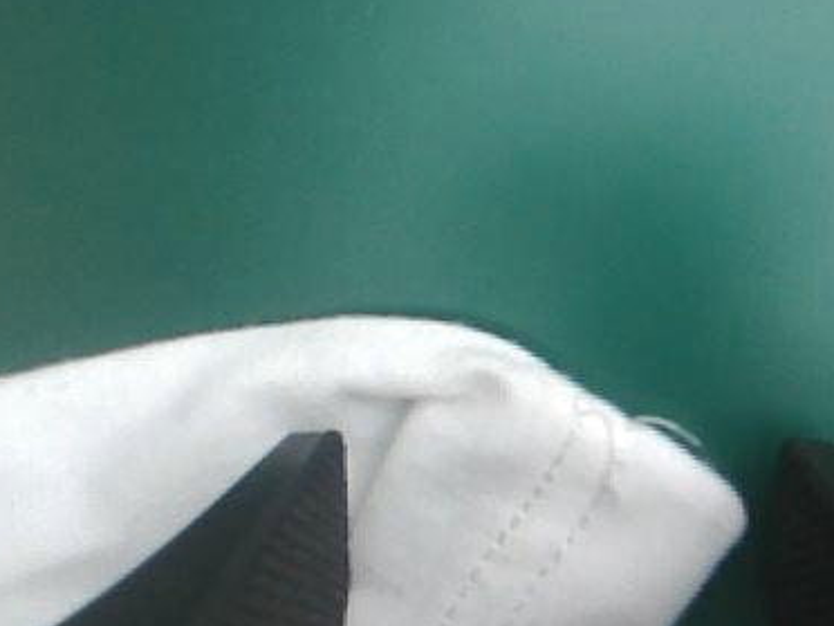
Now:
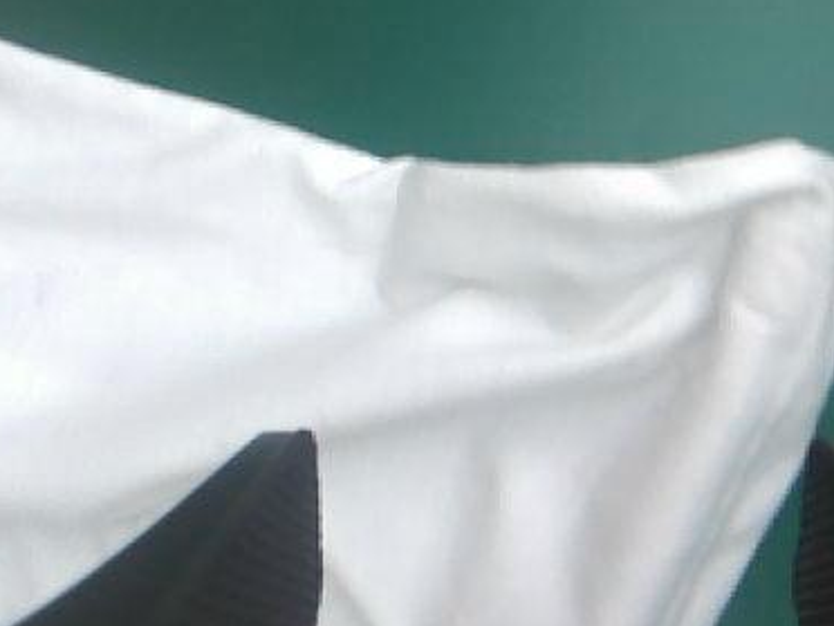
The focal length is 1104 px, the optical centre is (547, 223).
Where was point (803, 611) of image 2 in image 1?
on the gripper
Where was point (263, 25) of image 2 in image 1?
out of view
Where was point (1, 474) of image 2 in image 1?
out of view
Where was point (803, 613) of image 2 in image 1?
on the gripper
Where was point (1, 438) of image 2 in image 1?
out of view
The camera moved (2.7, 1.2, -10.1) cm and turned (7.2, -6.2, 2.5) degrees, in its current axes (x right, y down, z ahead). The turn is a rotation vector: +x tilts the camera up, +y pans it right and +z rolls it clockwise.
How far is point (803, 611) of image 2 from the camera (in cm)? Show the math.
Same point in image 1: it moves with the camera, so can't triangulate
Depth by eye ~ 11.8 cm
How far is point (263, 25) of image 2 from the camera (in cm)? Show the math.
Same point in image 1: out of view, so can't triangulate
Depth by eye ~ 24.2 cm
